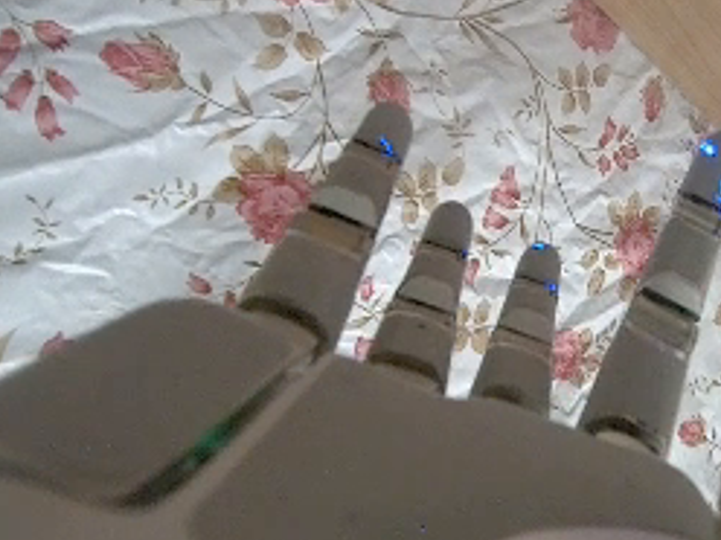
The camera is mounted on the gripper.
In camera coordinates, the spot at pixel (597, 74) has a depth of 580 millimeters.
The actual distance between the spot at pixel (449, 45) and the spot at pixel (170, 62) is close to 203 millimeters.
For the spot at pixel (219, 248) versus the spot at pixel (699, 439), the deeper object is the spot at pixel (699, 439).
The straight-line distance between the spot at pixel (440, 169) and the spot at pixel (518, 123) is 83 millimeters.
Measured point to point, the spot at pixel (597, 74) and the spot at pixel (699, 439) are 365 millimeters apart.
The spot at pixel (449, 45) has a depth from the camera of 547 millimeters.
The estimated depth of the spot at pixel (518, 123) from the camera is 561 millimeters.
